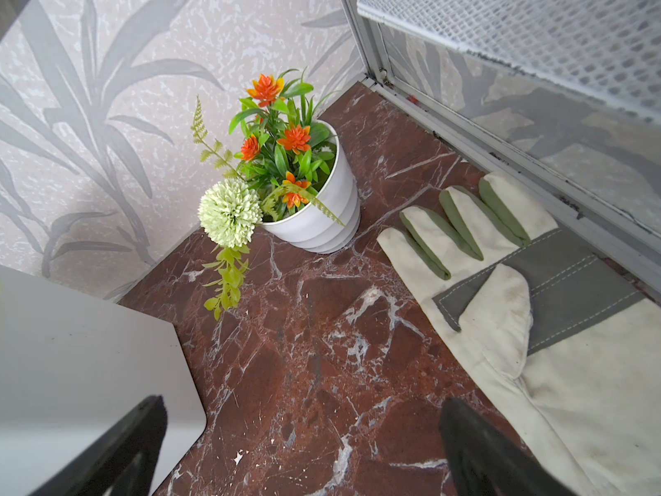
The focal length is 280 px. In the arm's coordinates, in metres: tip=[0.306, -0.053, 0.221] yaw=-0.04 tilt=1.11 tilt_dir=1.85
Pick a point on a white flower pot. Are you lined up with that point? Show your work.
White flower pot: pixel (307, 230)
Going straight down, the gripper lands at: (422, 422)
Offset right in the picture ≈ -0.063 m
Offset up in the picture ≈ 0.165 m
Picture right, in the arm's axes = (cos(yaw), sin(yaw)) = (cos(-0.04), sin(-0.04)) = (0.999, -0.040)
Picture up, in the arm's axes = (-sin(yaw), cos(yaw)) = (0.040, 0.999)
Move = offset right × picture right + offset up × picture up = -0.063 × (0.999, -0.040) + 0.165 × (0.040, 0.999) = (-0.056, 0.167) m
Target = tip + move = (0.306, -0.053) + (-0.056, 0.167) = (0.250, 0.114) m
Distance to move = √((-0.056)² + 0.167²) = 0.176 m
Lined up (within 0.02 m)? 0.176 ≥ 0.02, so no
